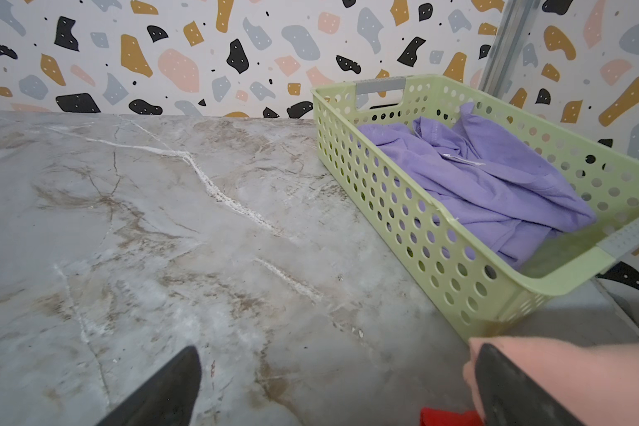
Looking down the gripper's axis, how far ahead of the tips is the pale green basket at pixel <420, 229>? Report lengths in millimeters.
111 mm.

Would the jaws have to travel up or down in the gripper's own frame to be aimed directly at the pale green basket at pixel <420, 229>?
Down.

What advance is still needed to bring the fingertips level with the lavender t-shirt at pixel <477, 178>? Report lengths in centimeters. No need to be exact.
20 cm.

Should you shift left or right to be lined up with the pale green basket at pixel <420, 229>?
Right.

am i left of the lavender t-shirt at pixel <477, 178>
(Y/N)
Y.

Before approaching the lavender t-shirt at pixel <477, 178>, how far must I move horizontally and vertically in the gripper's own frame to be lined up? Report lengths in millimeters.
Right by 146 mm; down by 24 mm.

